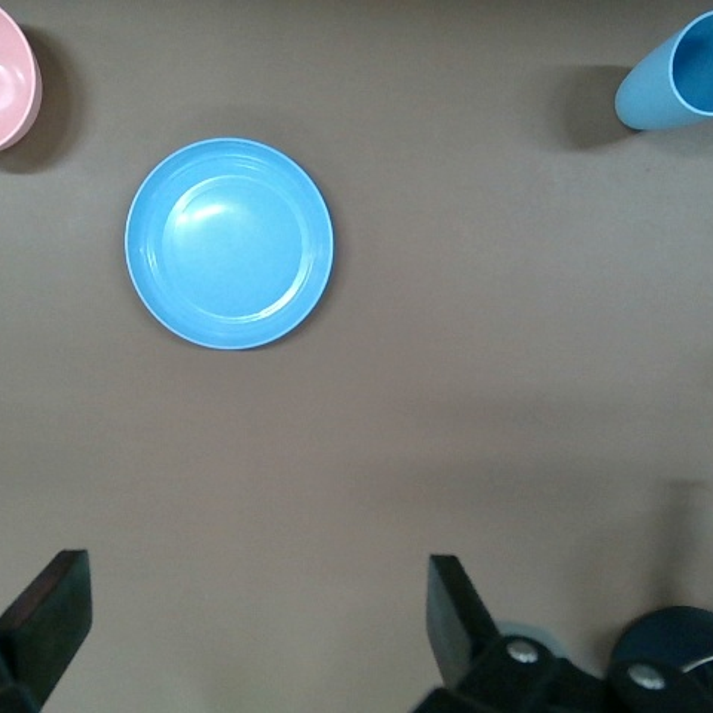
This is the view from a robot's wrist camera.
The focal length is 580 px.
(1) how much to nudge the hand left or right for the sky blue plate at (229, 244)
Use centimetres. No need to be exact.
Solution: For the sky blue plate at (229, 244): 6 centimetres to the left.
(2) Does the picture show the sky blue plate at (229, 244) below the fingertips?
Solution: No.
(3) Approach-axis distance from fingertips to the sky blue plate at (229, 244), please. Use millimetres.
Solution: Roughly 420 millimetres ahead of the tips.
